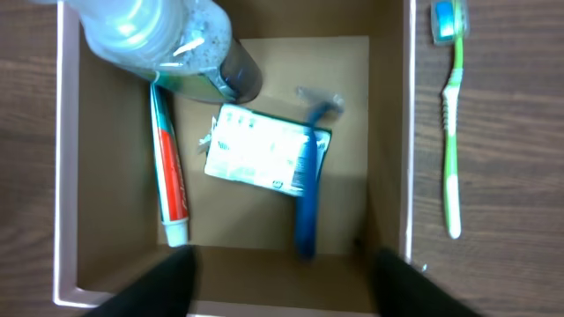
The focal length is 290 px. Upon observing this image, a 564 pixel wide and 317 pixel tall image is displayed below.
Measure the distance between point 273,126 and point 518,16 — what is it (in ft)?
0.701

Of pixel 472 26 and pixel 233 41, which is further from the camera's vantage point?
pixel 472 26

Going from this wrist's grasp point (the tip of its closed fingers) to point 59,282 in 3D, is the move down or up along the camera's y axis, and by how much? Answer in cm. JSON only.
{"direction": "down", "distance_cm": 3.3}

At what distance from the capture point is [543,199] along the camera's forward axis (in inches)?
8.78

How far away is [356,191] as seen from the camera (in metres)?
0.237

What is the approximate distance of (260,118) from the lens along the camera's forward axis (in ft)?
0.716

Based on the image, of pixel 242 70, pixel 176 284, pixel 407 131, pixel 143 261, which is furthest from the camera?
pixel 143 261

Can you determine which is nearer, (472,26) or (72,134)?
(72,134)

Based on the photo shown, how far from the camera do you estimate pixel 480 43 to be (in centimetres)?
22.8

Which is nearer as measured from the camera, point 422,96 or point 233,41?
point 233,41

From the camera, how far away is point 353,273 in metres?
0.204

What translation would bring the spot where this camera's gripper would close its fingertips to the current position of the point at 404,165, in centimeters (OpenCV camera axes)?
(6.1, -3.1, 4.3)

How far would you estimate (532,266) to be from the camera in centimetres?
22.4

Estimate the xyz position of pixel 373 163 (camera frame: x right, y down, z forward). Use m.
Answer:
(0.070, 0.005, 0.214)

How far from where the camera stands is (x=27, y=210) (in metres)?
0.269

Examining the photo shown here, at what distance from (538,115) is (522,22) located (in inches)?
2.96

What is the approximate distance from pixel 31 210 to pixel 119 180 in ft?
0.485

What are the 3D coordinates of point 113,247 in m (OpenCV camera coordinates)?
(-0.114, 0.062, 0.194)

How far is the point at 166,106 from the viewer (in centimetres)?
23.3

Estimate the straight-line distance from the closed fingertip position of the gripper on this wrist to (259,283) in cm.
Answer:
10.0

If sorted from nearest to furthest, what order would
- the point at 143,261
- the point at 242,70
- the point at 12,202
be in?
the point at 242,70 → the point at 143,261 → the point at 12,202

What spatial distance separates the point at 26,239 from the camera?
26.9 centimetres

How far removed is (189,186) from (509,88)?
276 mm

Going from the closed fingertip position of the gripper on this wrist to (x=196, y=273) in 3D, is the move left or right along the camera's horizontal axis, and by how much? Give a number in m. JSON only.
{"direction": "left", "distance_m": 0.028}

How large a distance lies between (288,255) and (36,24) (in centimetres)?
31.7

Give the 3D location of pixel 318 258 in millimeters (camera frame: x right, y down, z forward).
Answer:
(32, 82, 232)

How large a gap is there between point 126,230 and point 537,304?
321 mm
